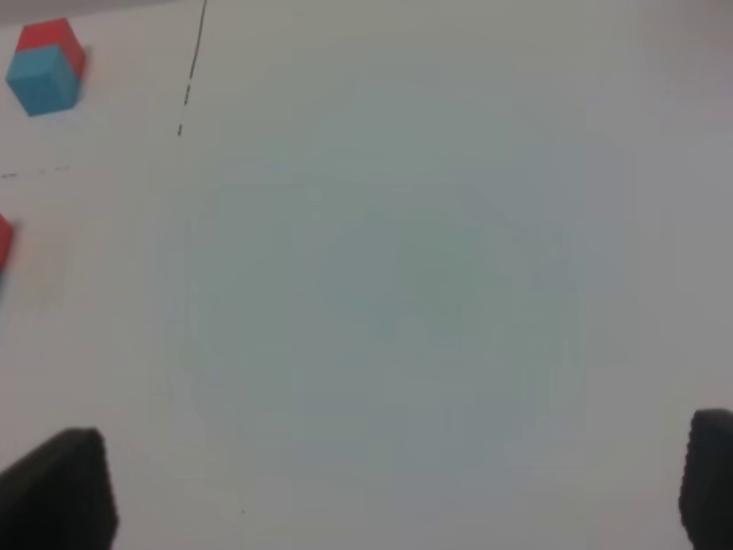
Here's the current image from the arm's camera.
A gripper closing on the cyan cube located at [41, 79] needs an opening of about 5cm.
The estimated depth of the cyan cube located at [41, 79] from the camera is 59cm.
